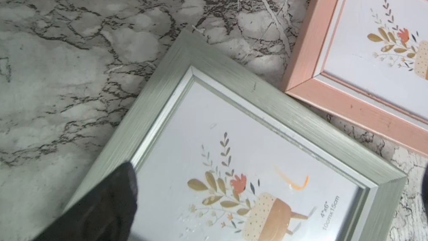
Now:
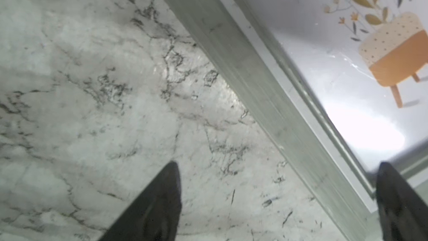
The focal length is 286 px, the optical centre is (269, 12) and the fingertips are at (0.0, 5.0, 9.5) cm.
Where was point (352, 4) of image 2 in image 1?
[224, 210]
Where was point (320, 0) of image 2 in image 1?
[203, 220]
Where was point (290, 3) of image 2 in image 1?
[184, 232]
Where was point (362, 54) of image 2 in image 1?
[247, 238]
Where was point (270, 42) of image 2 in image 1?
out of view
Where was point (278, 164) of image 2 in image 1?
out of view
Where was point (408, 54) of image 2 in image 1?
[276, 219]
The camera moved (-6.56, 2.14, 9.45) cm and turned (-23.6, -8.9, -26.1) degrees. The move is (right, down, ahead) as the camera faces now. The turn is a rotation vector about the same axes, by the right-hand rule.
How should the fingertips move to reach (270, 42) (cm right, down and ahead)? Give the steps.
In image 1: out of view, so can't triangulate
Depth by eye ≈ 13.7 cm
Right of the camera = (x - centre x) × depth / focal length = (270 - 269) × 13.7 / 286 = 0.0 cm
Down from the camera = (y - centre y) × depth / focal length = (42 - 12) × 13.7 / 286 = 1.4 cm
From the fingertips = (right, down, depth) - fingertips = (0.0, 1.4, 13.7) - (0.0, 5.0, 9.5) = (0.0, -3.6, 4.2) cm
Between the fingers? no
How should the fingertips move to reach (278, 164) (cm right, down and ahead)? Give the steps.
In image 1: out of view, so can't triangulate
Depth by eye ≈ 16.0 cm
Right of the camera ≈ 0.5 cm
Down from the camera ≈ 7.9 cm
From the fingertips = (right, down, depth) - fingertips = (0.5, 7.9, 16.0) - (0.0, 5.0, 9.5) = (0.5, 2.9, 6.5) cm
Between the fingers? no
